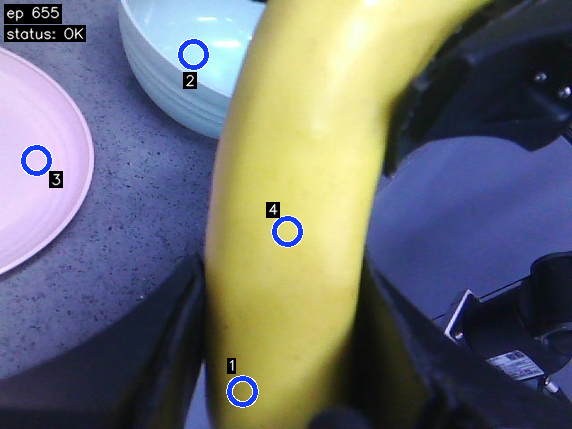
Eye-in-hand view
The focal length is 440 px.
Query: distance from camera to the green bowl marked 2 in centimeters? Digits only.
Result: 43.3
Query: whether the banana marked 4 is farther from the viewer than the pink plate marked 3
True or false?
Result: false
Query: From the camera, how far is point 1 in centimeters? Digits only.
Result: 10.2
